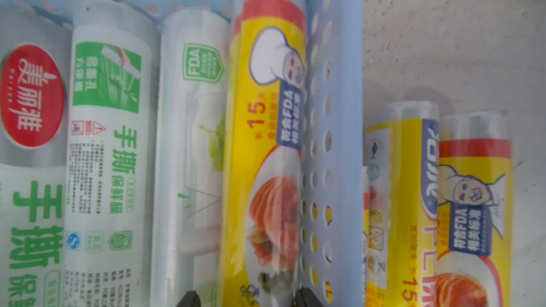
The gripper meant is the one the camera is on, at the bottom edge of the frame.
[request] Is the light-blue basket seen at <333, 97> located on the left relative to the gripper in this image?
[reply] No.
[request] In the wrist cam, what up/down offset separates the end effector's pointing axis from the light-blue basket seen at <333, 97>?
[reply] 79 mm up.
